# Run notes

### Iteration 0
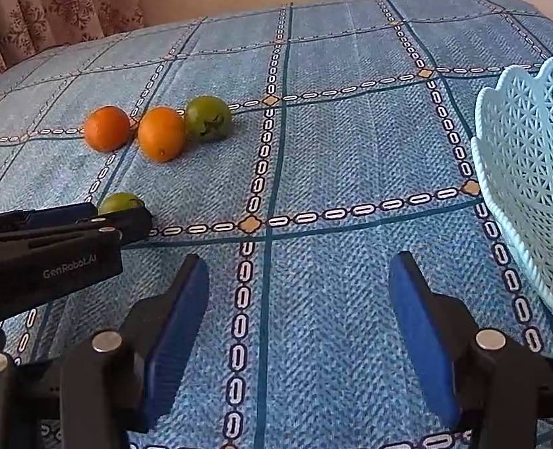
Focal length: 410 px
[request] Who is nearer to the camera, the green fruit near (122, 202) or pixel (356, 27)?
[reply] the green fruit near (122, 202)

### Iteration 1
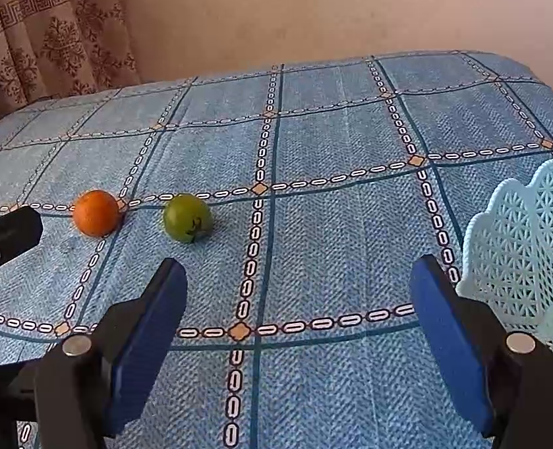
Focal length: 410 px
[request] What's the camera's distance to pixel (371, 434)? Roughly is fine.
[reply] ~175 millimetres
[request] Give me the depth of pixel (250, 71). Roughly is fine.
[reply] ~542 millimetres
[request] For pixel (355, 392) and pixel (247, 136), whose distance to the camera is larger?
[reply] pixel (247, 136)
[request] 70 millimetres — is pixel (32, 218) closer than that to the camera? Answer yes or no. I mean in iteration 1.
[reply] no
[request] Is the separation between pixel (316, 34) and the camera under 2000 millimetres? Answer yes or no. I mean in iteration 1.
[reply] yes
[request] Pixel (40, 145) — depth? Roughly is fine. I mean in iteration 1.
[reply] ~444 millimetres
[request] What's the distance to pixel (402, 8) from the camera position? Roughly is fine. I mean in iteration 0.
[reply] ~406 millimetres
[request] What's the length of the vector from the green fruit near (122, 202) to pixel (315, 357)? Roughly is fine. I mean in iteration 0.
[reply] ~137 millimetres
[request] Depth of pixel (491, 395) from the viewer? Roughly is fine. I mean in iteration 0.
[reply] ~62 millimetres
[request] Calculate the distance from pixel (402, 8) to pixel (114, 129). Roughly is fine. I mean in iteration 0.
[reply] ~346 millimetres
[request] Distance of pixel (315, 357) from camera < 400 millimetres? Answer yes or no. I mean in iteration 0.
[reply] yes
